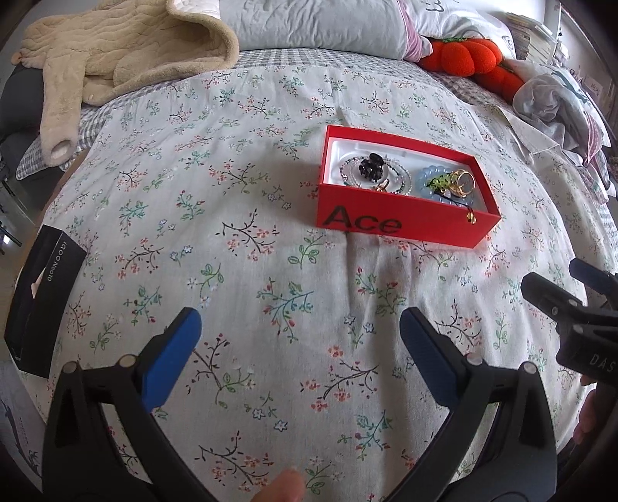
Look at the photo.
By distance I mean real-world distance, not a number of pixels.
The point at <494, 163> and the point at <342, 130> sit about 11 in from each other.
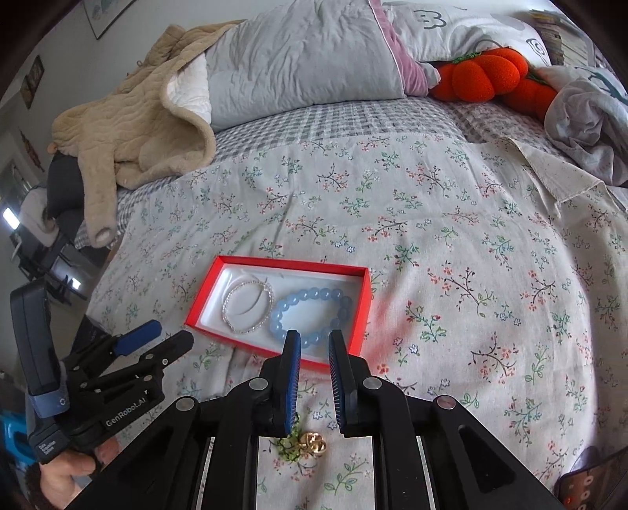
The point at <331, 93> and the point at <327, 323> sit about 24 in from each other.
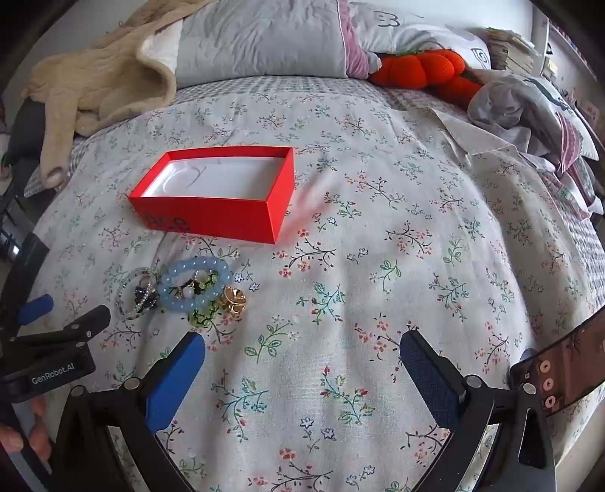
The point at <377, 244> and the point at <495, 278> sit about 6 in from each other.
